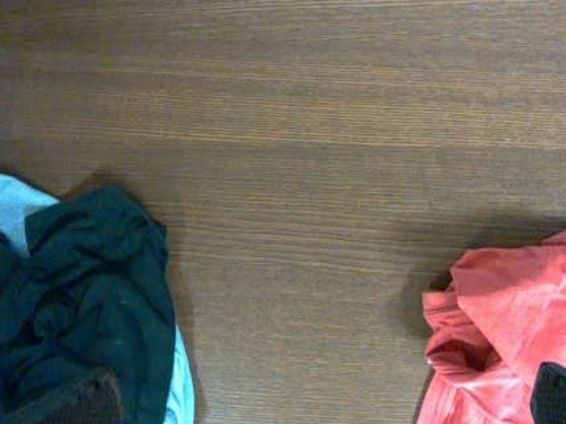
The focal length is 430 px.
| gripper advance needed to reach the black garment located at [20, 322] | 7.4 inches |
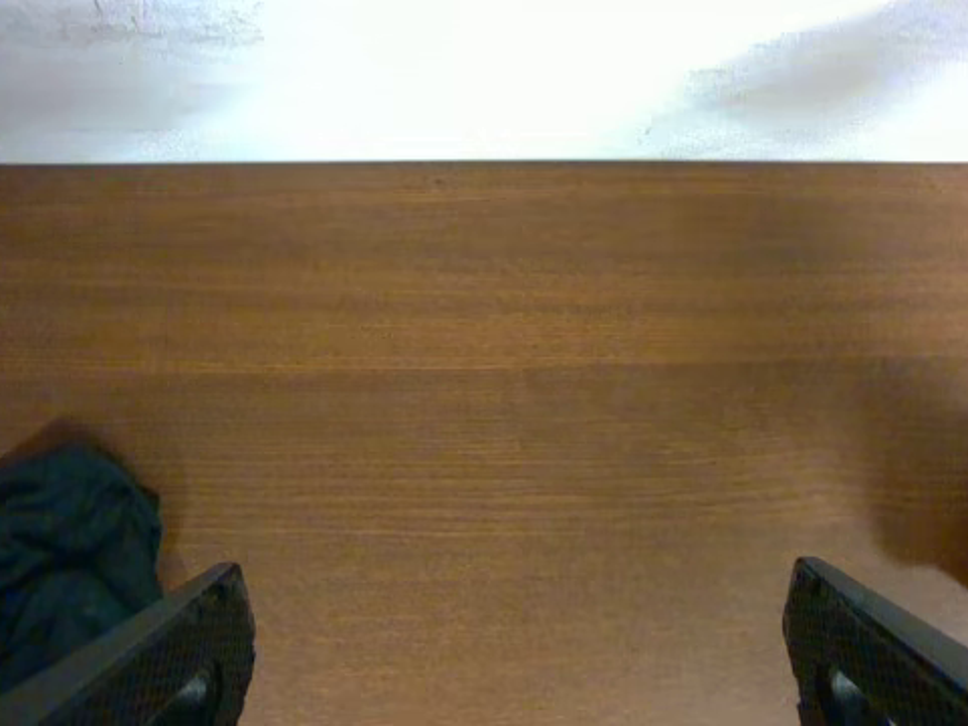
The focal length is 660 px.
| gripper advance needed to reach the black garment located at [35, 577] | 7.7 inches |
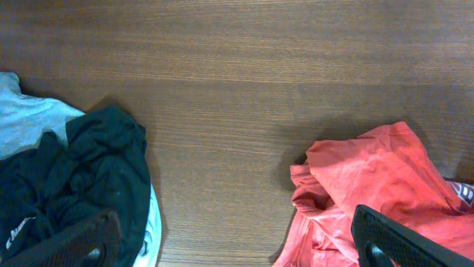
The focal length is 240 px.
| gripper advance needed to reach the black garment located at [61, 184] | 7.3 inches |
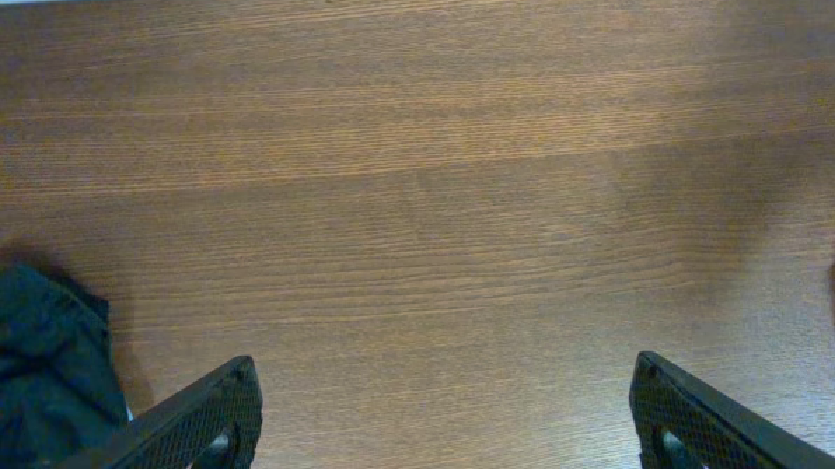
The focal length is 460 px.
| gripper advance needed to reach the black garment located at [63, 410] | 5.1 inches |
